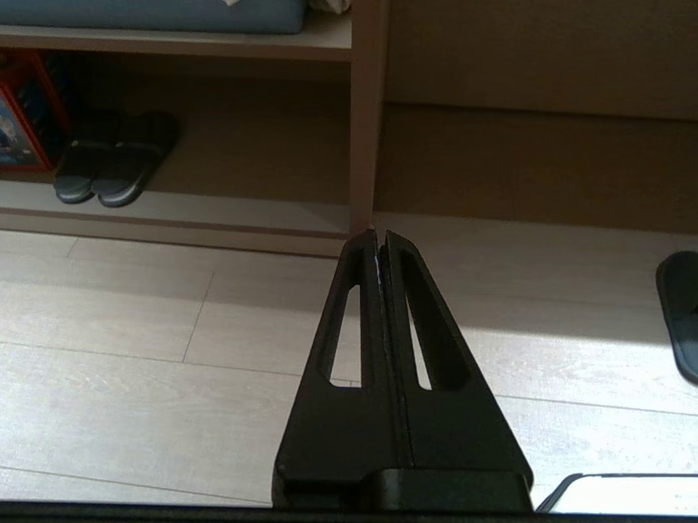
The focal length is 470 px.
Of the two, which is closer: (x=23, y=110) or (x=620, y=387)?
(x=620, y=387)

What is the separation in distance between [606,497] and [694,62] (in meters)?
1.061

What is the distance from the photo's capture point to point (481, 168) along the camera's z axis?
1.079 meters

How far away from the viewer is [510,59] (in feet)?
3.650

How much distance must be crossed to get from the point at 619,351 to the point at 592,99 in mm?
672

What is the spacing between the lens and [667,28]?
102.4cm

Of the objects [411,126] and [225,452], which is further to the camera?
[411,126]

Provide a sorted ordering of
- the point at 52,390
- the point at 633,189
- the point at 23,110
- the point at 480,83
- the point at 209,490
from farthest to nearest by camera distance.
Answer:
the point at 480,83, the point at 633,189, the point at 23,110, the point at 52,390, the point at 209,490

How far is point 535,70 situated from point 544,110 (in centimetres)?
11.3

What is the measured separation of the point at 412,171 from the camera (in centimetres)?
107.7

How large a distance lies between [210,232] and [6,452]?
479mm

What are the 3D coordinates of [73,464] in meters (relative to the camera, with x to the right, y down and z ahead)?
(-0.413, 0.305, 0.688)

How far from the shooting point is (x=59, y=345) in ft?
2.643

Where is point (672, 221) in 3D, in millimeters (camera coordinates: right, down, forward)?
(666, -82, 979)

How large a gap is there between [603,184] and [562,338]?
424mm

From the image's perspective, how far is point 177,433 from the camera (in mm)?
717

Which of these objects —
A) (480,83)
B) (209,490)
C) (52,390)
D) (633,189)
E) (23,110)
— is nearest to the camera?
(209,490)

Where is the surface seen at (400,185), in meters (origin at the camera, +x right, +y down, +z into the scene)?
(0.115, -0.169, 1.048)

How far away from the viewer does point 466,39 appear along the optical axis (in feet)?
3.573

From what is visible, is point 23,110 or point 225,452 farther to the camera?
point 23,110

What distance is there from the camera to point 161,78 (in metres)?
1.182

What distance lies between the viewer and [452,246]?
94.5 centimetres

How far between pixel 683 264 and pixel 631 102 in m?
0.488
